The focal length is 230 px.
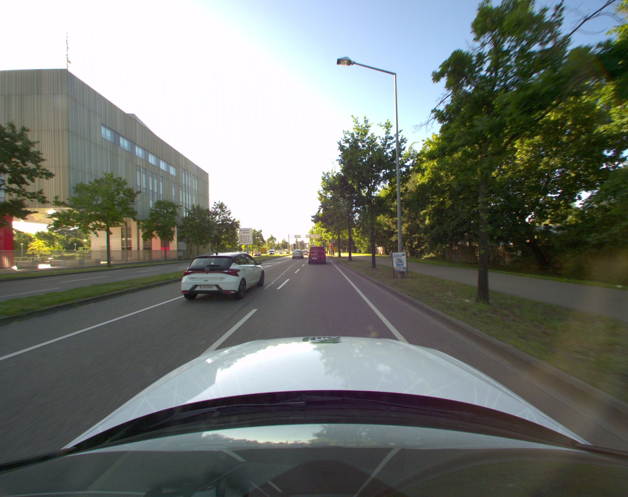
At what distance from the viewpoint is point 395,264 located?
1100cm

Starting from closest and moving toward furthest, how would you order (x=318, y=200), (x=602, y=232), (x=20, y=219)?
1. (x=602, y=232)
2. (x=20, y=219)
3. (x=318, y=200)

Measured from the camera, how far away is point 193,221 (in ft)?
143

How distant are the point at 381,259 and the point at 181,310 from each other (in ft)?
71.7

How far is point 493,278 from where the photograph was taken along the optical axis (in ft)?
30.3

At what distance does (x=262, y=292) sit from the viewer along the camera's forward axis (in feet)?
26.9

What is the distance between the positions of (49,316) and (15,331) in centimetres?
103

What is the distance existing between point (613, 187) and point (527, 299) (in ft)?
16.4

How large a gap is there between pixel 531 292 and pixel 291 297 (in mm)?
6929

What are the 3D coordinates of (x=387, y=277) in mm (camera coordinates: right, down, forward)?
(3208, 1382, 10984)

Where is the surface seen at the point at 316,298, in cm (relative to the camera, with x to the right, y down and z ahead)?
(-6, 154, 722)

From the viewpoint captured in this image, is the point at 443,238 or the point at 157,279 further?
the point at 443,238

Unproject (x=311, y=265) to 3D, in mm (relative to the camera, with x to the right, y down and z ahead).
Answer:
(-591, 1632, 21760)

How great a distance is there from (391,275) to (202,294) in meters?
8.61

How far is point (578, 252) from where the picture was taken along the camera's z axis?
11179 mm

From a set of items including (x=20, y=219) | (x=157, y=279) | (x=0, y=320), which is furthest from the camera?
(x=20, y=219)

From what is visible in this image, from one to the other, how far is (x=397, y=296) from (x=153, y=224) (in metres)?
39.0

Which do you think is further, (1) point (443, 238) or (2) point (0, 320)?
(1) point (443, 238)

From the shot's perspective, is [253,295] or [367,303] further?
[253,295]

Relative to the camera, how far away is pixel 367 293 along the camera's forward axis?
7.86m

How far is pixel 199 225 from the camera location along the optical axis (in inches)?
1745

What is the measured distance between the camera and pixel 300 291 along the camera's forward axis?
8505 mm

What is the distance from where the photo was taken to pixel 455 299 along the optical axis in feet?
19.1
